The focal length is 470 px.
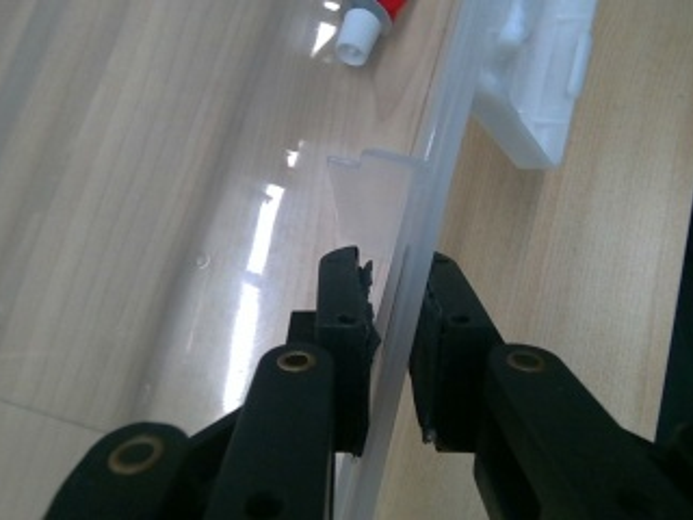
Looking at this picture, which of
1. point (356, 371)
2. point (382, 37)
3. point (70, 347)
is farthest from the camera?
point (382, 37)

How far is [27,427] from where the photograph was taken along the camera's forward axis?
0.572 feet

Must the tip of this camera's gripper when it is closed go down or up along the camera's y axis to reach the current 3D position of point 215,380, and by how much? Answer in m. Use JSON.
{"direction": "down", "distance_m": 0.039}

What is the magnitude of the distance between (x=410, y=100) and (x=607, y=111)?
81 mm

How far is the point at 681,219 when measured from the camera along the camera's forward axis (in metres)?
0.19

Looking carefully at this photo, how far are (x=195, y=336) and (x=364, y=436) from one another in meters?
0.12

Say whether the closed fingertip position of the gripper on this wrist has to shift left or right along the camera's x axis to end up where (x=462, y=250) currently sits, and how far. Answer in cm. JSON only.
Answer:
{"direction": "right", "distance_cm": 3.8}

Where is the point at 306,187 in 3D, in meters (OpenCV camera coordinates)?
(-0.016, -0.029, 0.191)

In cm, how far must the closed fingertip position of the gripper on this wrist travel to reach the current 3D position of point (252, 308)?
8.3

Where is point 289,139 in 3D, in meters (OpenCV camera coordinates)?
(-0.024, -0.050, 0.194)

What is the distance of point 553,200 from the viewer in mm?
189

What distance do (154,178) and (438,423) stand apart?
158 millimetres

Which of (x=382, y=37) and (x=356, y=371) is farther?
(x=382, y=37)

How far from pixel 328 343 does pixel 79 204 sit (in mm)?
159

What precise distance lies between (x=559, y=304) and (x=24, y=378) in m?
0.21

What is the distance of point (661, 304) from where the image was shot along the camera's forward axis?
0.18 m

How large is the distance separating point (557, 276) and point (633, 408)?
0.06m

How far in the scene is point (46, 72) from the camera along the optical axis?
0.20 metres

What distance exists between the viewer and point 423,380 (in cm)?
8.7

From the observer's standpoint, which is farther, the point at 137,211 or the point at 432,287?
the point at 137,211

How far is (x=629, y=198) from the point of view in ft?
0.62

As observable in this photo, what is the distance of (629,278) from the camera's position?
184 mm

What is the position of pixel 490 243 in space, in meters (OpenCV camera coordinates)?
(0.057, -0.006, 0.187)

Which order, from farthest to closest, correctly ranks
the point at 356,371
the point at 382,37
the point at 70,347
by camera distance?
the point at 382,37, the point at 70,347, the point at 356,371

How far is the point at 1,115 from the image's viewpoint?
7.70 inches

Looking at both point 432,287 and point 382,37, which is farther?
point 382,37

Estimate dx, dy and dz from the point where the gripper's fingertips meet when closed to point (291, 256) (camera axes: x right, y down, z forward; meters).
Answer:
(-0.029, -0.009, 0.073)
